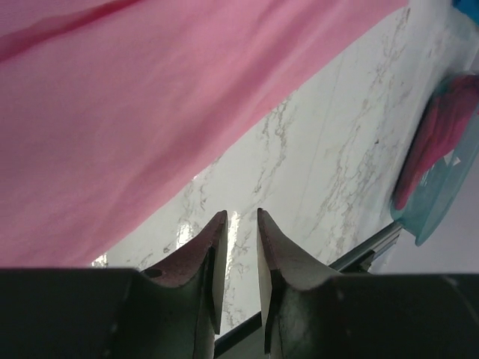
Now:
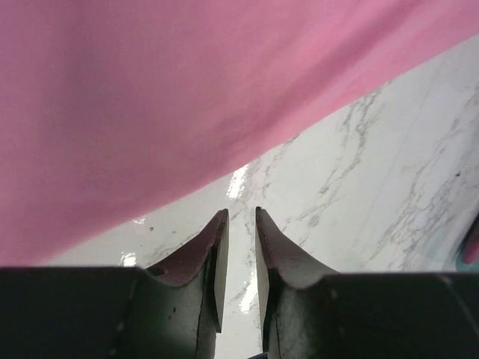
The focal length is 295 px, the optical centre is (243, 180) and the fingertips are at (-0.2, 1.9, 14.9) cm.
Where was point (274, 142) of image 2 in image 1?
[204, 164]
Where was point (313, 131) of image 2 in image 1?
[236, 146]
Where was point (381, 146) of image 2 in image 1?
[301, 140]
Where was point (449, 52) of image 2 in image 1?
[346, 51]
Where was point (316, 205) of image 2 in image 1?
[253, 202]
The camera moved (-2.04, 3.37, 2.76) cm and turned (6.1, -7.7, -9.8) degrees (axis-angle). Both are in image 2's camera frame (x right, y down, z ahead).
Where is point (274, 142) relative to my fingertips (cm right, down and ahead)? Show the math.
Same point in image 1: (204, 164)
Lens distortion: small
Corrected for the turn = (204, 164) rotated by (-6.1, 7.7, 9.8) degrees = (244, 192)
Disparity in y = 192 − 142 = 50 px
Pixels from centre = 192 − 180 = 12 px
Depth = (focal length × move down − pixels from centre × move ahead) / disparity = (295 × 3.37 − 12 × 2.76) / 50 = (994.15 − 33.12) / 50 = 961.03 / 50 = 19.2 cm
Right of the camera = (x − centre x) × depth / focal length = (274 − 243) × 19.2 / 295 = 2.0 cm
Down from the camera = (y − centre y) × depth / focal length = (142 − 180) × 19.2 / 295 = -2.5 cm
Offset = (right, down, depth) − fingertips = (2.0, -2.5, 19.2) − (-0.2, 1.9, 14.9) = (2.2, -4.4, 4.3) cm
Between the fingers? no
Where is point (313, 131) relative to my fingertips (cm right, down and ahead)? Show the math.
Same point in image 1: (236, 146)
Lens distortion: small
Corrected for the turn = (236, 146) rotated by (-6.1, 7.7, 9.8) degrees = (279, 180)
Disparity in y = 180 − 131 = 49 px
Pixels from centre = 180 − 180 = 0 px
Depth = (focal length × move down − pixels from centre × move ahead) / disparity = (295 × 3.37 − 0 × 2.76) / 49 = (994.15 − 0) / 49 = 994.15 / 49 = 20.3 cm
Right of the camera = (x − centre x) × depth / focal length = (313 − 243) × 20.3 / 295 = 4.8 cm
Down from the camera = (y − centre y) × depth / focal length = (131 − 180) × 20.3 / 295 = -3.4 cm
Offset = (right, down, depth) − fingertips = (4.8, -3.4, 20.3) − (-0.2, 1.9, 14.9) = (5.0, -5.3, 5.4) cm
Between the fingers? no
